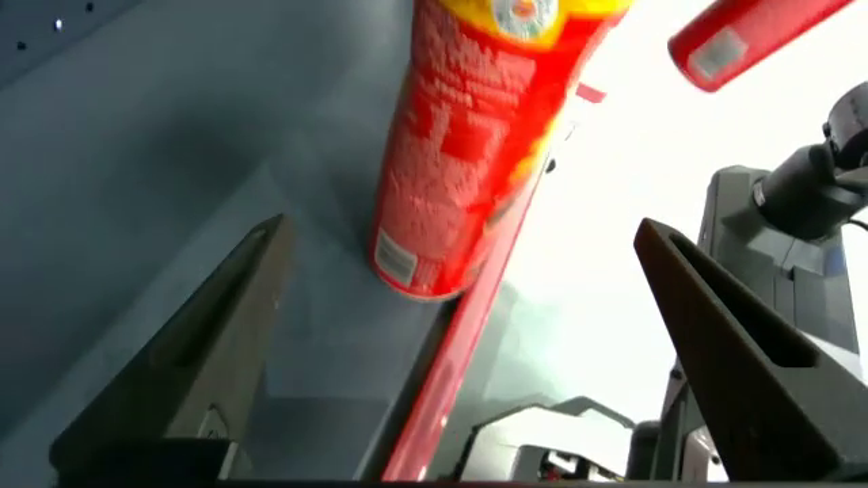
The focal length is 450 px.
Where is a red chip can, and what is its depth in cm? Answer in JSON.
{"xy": [502, 52], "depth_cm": 11.2}
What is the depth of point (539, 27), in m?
0.104
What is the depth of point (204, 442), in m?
0.065
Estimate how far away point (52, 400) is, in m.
0.192
